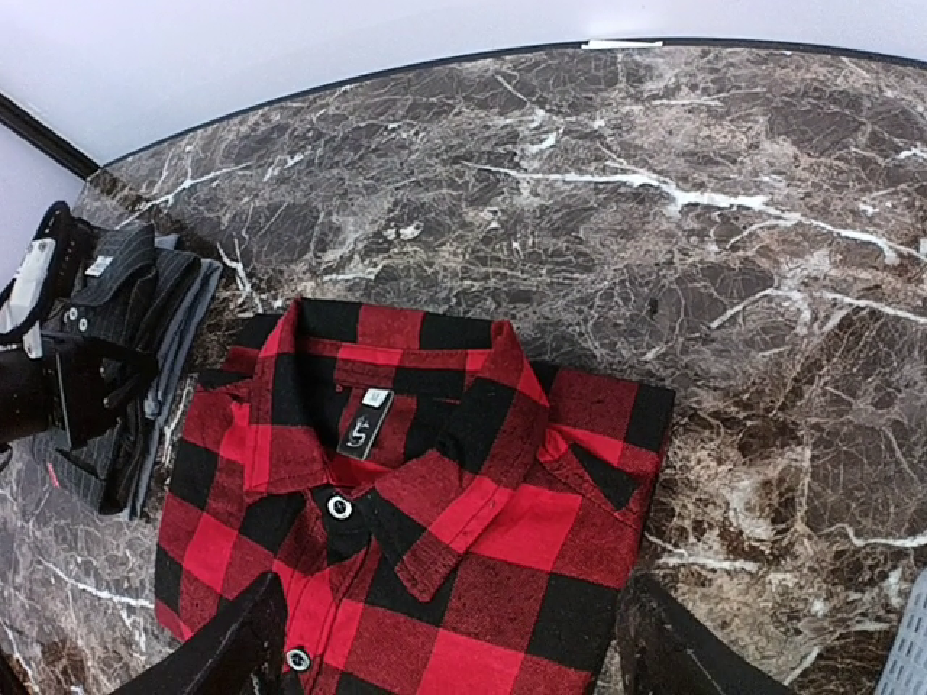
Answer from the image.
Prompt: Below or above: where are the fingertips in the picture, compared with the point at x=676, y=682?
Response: Above.

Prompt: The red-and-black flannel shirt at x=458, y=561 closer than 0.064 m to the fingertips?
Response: Nope.

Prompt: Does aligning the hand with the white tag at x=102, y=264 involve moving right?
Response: Nope.

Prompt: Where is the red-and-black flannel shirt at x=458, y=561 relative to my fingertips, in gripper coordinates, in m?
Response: right: 0.003, then down: 0.082, then forward: 0.080

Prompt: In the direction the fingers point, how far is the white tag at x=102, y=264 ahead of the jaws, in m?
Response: 0.305

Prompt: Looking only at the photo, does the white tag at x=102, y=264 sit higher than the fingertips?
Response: Yep.

